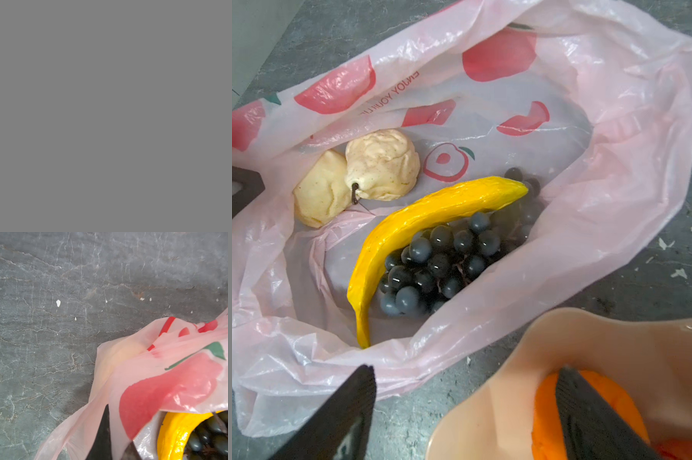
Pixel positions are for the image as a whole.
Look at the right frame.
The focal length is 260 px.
sideways + vertical offset from gripper axis to the pink plastic bag at (632, 120) -> 10.0 cm right; 7.3 cm up
What forward distance along the gripper's pointing direction separates the fingertips from the pink plastic bag at (632, 120)? -> 10.0 cm
Approach-axis distance from fingertips to the yellow banana at (424, 223), please. -> 15.0 cm
